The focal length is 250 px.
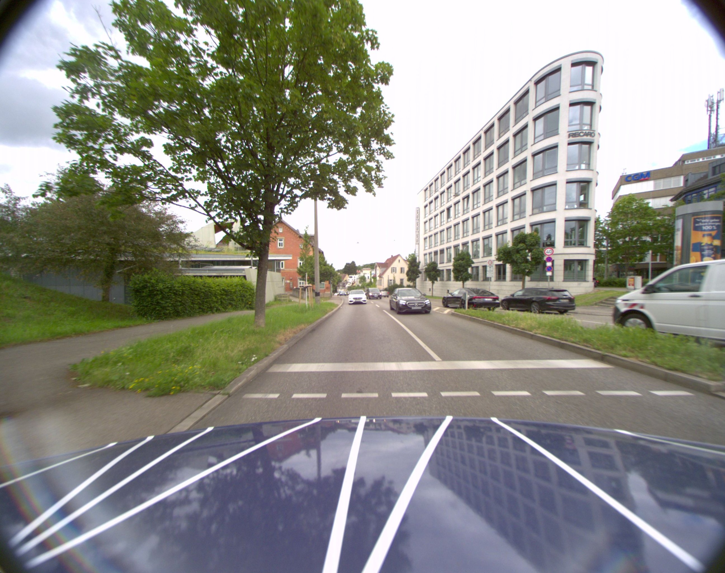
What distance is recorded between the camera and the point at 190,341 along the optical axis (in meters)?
6.83

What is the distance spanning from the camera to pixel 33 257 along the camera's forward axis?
9695 millimetres

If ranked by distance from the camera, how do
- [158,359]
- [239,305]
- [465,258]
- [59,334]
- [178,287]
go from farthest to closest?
1. [465,258]
2. [239,305]
3. [178,287]
4. [59,334]
5. [158,359]

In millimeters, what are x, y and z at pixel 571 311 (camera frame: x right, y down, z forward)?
(10017, 1062, 12267)

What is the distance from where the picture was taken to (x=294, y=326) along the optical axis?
974cm

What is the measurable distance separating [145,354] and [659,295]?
7644 millimetres

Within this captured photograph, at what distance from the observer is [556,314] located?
42.2 feet

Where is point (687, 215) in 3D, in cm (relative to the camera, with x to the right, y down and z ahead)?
(168, -38, 132)

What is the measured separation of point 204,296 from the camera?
1297 centimetres

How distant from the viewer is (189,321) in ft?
37.7

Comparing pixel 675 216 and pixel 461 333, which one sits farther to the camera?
pixel 461 333

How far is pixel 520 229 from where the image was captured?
2686 centimetres

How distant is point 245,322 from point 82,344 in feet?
13.3

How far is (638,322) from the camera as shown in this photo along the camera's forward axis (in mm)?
1629

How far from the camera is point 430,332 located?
355 inches

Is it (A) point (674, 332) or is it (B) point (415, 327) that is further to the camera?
(B) point (415, 327)

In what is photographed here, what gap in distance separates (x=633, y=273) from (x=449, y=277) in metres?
49.2

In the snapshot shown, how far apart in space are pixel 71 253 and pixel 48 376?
748 centimetres

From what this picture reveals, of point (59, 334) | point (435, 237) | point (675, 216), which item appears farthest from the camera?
point (435, 237)

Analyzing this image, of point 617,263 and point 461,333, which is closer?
point 617,263

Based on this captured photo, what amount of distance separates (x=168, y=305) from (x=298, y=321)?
5.59 m

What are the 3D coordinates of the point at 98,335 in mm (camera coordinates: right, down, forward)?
(-8259, 1437, 7916)

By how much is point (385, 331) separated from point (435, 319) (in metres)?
4.03
